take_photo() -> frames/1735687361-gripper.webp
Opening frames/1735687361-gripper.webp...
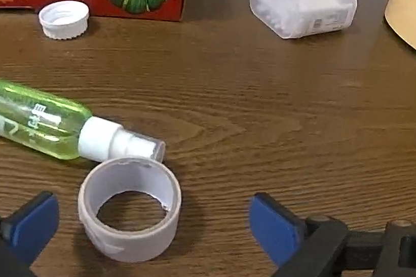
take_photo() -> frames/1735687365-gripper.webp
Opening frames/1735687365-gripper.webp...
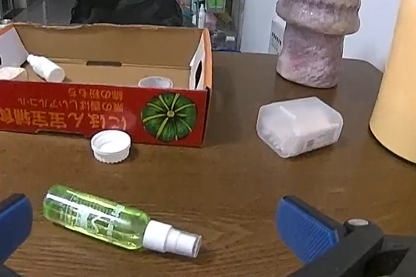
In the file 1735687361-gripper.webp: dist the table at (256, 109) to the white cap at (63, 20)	17 centimetres
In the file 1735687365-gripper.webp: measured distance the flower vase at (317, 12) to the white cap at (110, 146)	36 centimetres
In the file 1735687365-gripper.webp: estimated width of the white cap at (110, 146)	4 centimetres
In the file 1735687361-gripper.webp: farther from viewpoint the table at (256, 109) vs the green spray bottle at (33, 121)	The table
